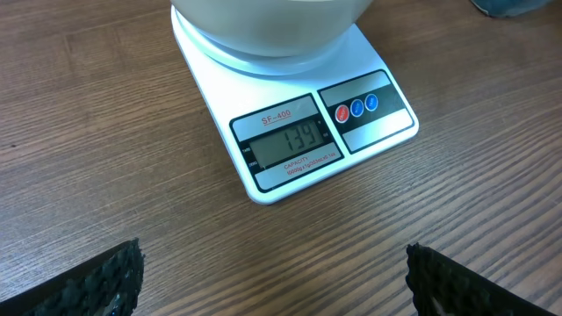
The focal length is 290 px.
Quick check: width of the display at [290, 141]? Say it as you would aloud.
Two centimetres
How far are the scale at [311, 111] and the display at [290, 141] from each other? Say it as you would aloud.
Three centimetres
